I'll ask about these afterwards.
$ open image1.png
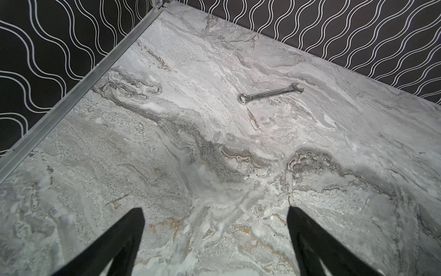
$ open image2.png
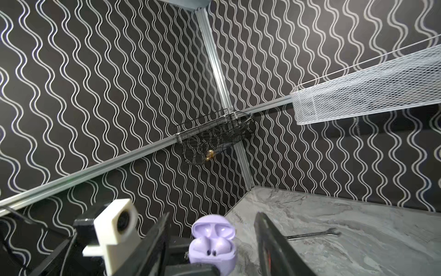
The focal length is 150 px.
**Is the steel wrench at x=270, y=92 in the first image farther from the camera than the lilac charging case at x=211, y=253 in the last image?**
Yes

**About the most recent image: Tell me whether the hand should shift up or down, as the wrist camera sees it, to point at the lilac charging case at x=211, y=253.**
Down

